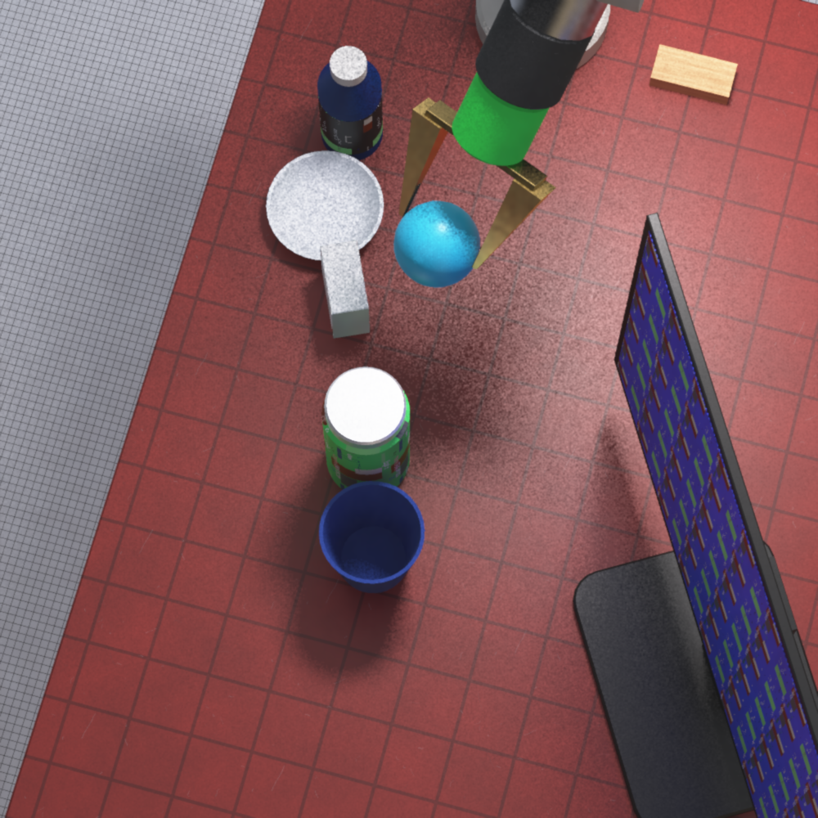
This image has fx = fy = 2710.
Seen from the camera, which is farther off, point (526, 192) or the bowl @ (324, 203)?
The bowl @ (324, 203)
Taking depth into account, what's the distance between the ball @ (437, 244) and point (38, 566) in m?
1.1 m
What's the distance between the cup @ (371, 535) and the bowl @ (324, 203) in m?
0.3 m
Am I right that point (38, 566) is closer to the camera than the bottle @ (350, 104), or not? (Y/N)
N
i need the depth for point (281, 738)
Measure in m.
2.2 m
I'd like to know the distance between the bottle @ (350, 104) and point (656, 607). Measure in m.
0.5 m
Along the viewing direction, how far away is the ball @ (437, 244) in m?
2.1 m
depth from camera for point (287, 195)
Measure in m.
2.3 m
